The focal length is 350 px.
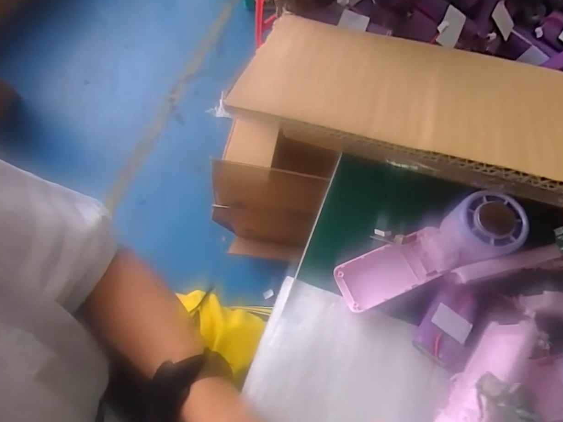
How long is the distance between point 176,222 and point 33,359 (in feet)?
3.210

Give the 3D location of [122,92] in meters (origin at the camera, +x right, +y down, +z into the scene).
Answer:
(-0.636, -0.472, 1.404)

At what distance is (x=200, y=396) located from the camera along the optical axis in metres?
0.263

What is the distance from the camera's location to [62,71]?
142.1 cm

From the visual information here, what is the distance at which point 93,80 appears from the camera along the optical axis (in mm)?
1395

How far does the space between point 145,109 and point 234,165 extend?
0.963 metres

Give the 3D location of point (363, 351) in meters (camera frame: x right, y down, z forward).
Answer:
(0.069, 0.119, 0.297)

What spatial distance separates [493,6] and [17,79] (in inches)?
66.69

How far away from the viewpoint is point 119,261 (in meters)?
0.333

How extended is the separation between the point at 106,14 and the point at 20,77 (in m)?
0.470

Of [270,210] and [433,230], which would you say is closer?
[433,230]

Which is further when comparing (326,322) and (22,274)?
(326,322)

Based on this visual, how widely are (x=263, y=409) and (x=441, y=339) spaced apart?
0.157 meters

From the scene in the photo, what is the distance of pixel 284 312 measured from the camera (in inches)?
12.37

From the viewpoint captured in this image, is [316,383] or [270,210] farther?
[270,210]

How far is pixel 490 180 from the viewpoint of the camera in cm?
16.4

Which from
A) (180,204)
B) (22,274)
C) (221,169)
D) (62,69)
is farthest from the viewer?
(62,69)

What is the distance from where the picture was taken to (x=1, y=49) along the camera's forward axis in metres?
1.516

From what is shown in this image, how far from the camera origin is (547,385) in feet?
0.912

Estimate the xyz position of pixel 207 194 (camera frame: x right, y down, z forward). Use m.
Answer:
(-0.253, -0.057, 1.200)

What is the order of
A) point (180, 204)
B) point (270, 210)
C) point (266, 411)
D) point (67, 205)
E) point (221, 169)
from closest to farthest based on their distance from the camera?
1. point (266, 411)
2. point (67, 205)
3. point (221, 169)
4. point (270, 210)
5. point (180, 204)

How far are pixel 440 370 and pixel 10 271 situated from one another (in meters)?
0.334

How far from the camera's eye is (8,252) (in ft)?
0.823
